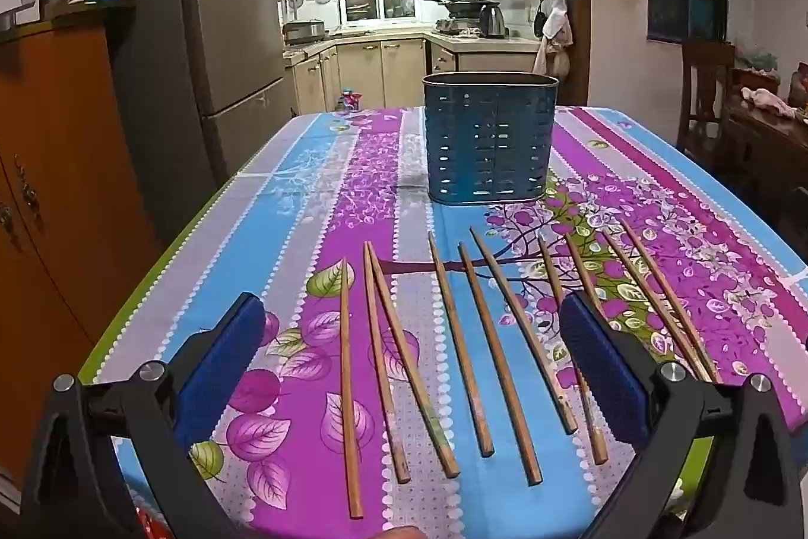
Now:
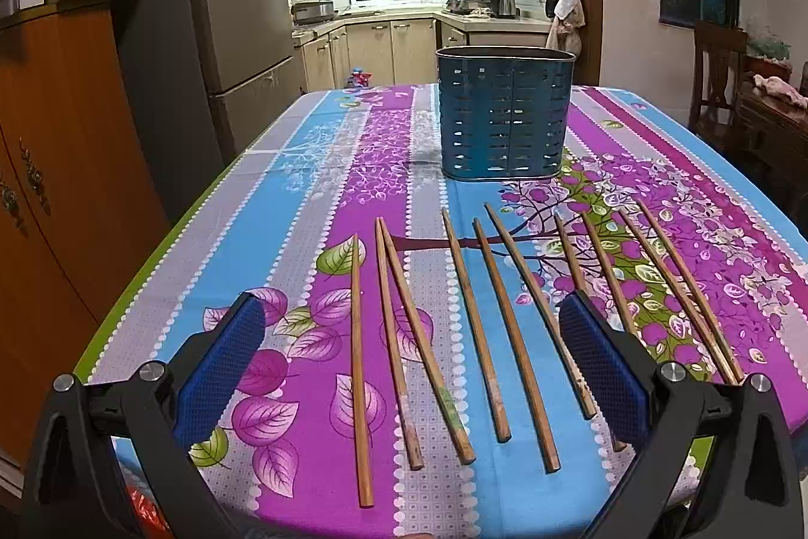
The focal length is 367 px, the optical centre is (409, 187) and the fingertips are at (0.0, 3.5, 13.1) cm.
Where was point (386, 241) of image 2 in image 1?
[373, 265]
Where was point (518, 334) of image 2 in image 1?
[501, 354]
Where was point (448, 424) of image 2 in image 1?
[433, 440]
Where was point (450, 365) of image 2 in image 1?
[435, 384]
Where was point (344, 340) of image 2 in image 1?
[334, 361]
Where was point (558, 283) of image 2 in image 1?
[541, 304]
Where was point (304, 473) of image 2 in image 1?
[297, 487]
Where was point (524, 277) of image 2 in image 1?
[508, 298]
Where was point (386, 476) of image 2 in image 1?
[375, 490]
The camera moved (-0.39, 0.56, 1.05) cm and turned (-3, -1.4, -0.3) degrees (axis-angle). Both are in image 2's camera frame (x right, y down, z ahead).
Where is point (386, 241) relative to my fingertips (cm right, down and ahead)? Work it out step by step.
Match in image 1: (373, 265)
Lens distortion: small
Corrected for the turn = (373, 265) rotated by (3, 1.4, 0.3) degrees = (382, 245)
Shift in x = 382 - 386 = -4 px, too small to triangulate
Depth by eye ~ 31.7 cm
Right of the camera = (x - centre x) * depth / focal length = (386 - 409) * 31.7 / 367 = -2.0 cm
Down from the camera = (y - centre y) * depth / focal length = (241 - 187) * 31.7 / 367 = 4.7 cm
From the fingertips = (right, down, depth) - fingertips = (-2.0, 4.7, 31.7) - (0.0, 3.5, 13.1) = (-2.0, 1.2, 18.6) cm
Would closing now pinch that exact spot? no
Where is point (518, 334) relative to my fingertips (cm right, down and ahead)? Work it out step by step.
Match in image 1: (501, 354)
Lens distortion: too large to triangulate
Depth by eye ~ 22.1 cm
Right of the camera ~ 7.2 cm
Down from the camera ~ 9.7 cm
From the fingertips = (right, down, depth) - fingertips = (7.2, 9.7, 22.1) - (0.0, 3.5, 13.1) = (7.2, 6.2, 9.0) cm
Would closing now pinch that exact spot? no
